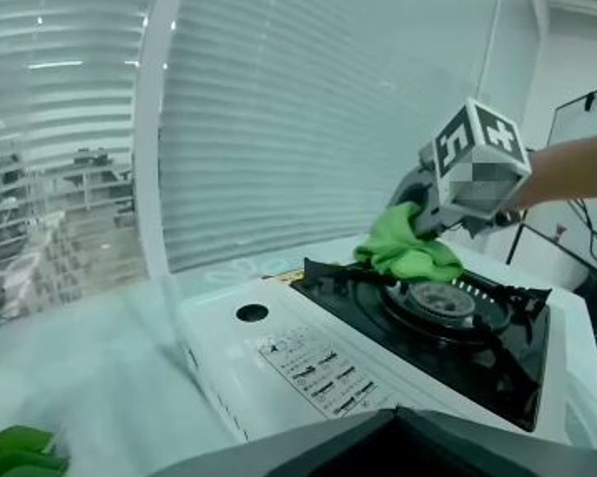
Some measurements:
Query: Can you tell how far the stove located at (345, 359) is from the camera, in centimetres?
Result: 13.5 centimetres
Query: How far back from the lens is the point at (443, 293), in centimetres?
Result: 22.5 centimetres
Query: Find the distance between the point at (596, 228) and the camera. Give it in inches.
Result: 22.5 inches
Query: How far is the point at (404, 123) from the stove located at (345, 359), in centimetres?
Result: 73.0 centimetres
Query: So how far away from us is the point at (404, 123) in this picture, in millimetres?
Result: 673 millimetres
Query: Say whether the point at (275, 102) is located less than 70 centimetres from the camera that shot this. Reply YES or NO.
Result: YES
